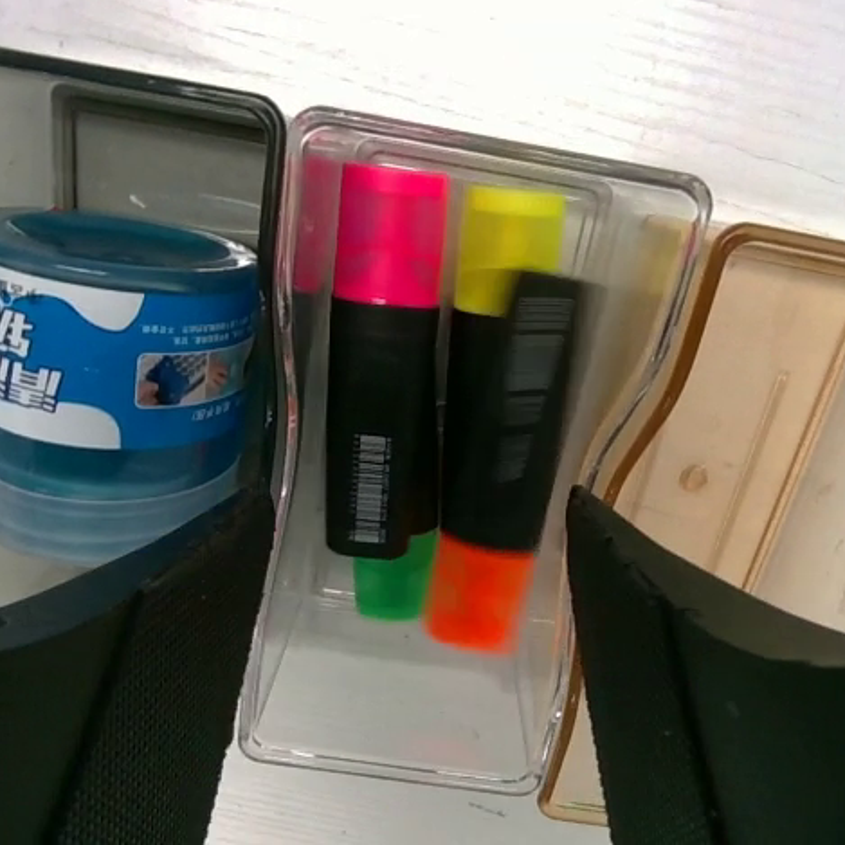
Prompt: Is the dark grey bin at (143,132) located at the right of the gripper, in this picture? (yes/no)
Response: No.

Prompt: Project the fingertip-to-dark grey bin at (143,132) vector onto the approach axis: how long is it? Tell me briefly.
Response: 96mm from the fingertips.

